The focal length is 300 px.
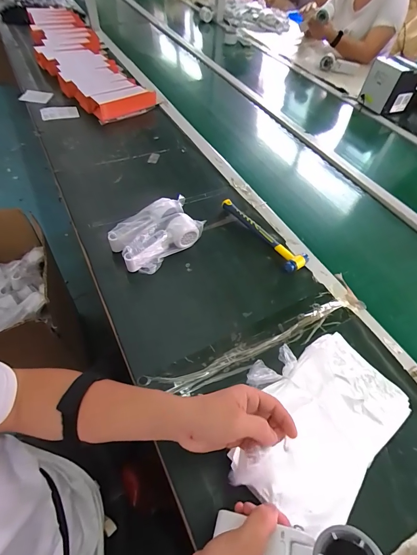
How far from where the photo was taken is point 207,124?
1.268 m

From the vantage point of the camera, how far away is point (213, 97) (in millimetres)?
1408

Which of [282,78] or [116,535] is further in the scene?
[282,78]

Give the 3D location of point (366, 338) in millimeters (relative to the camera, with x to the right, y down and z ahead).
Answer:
(279, 107, 532)

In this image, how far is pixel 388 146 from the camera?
1294 millimetres

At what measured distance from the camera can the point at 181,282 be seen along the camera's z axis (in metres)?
0.604

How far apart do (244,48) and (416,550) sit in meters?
1.823

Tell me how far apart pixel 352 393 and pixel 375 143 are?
1198mm

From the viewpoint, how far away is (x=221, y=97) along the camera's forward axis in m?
1.377

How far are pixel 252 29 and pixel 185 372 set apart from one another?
6.344 ft

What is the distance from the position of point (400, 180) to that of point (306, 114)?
0.633 meters

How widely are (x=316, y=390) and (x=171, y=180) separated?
62.3 centimetres

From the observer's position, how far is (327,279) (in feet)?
2.066

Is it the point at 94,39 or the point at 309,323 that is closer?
the point at 309,323

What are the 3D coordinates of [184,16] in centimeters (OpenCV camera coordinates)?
(-17.7, -192.3, 222.4)

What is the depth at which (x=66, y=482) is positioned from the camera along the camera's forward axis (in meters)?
0.483

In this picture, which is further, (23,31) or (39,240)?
(23,31)

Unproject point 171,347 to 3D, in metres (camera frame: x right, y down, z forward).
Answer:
(-0.062, 0.119, 0.514)

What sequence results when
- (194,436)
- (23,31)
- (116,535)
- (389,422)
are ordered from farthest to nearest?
(23,31) > (116,535) > (389,422) > (194,436)

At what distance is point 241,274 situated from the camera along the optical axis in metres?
0.624

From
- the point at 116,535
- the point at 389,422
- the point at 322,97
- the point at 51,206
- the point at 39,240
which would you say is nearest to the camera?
the point at 389,422

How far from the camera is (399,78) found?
101.2 centimetres

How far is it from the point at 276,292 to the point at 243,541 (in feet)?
1.316
